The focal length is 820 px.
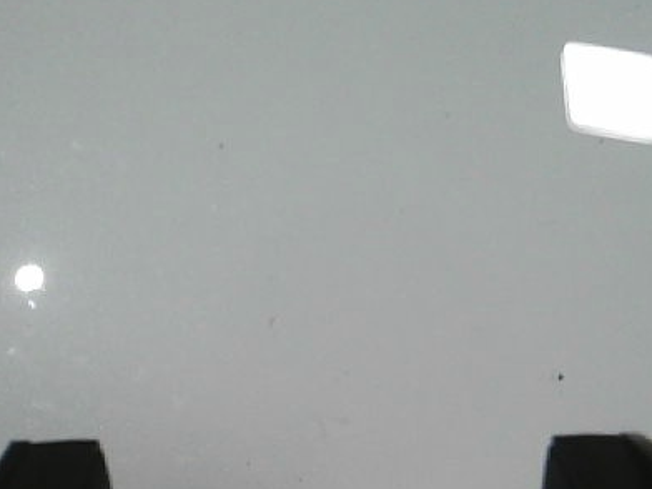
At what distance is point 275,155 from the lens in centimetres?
47.4

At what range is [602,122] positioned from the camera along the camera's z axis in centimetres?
53.3

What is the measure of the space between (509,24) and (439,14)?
49 millimetres

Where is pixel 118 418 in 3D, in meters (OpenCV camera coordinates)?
(-0.094, 0.079, 0.369)

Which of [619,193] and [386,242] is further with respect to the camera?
[619,193]

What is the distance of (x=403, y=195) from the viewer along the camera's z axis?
0.472 metres

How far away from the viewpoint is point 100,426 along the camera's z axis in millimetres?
365

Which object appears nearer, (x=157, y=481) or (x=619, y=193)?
(x=157, y=481)

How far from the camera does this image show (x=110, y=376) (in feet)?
1.246

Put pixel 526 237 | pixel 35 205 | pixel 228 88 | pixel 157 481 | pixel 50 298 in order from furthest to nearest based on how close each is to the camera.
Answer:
pixel 228 88
pixel 526 237
pixel 35 205
pixel 50 298
pixel 157 481

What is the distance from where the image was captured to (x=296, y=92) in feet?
1.660

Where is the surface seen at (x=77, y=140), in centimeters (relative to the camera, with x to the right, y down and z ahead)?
(-13.9, -5.8, 45.8)

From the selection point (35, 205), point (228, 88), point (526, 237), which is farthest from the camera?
point (228, 88)

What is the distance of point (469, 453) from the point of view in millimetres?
387

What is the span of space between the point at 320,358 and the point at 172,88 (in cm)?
19.5

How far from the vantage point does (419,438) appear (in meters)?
0.386

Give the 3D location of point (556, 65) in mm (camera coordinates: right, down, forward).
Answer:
(154, -119, 559)

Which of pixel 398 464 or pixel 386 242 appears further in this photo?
pixel 386 242

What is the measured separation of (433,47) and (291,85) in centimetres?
10.6

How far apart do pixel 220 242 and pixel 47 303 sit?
93mm

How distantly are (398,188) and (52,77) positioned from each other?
21.2 centimetres

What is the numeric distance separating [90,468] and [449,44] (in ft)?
1.618

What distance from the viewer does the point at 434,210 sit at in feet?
1.539
